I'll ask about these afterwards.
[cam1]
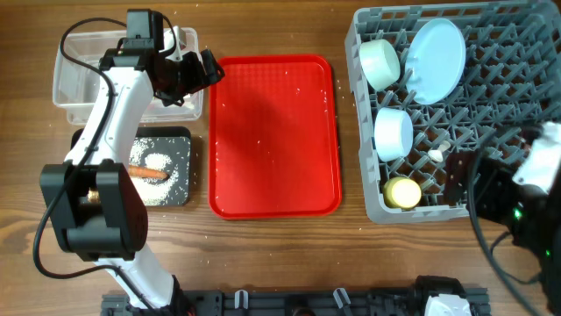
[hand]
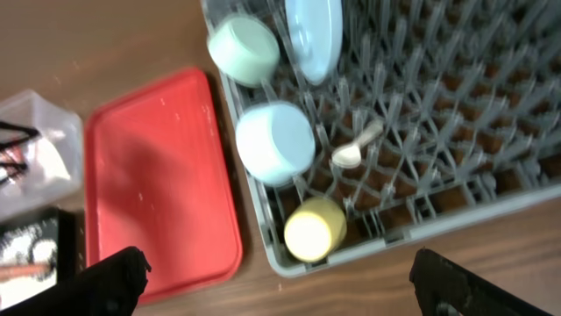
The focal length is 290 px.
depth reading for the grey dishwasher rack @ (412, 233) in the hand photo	0.329 m.
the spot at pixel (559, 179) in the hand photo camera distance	0.361 m.
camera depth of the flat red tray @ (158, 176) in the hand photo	0.535 m.
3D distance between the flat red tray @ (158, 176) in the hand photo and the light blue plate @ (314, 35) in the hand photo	0.374 m.
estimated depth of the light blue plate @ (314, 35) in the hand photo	0.451 m.
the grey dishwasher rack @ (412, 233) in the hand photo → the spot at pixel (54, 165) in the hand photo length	0.674 m.
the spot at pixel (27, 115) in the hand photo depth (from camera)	0.592 m.
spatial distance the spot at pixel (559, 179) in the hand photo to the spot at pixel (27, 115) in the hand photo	0.924 m.
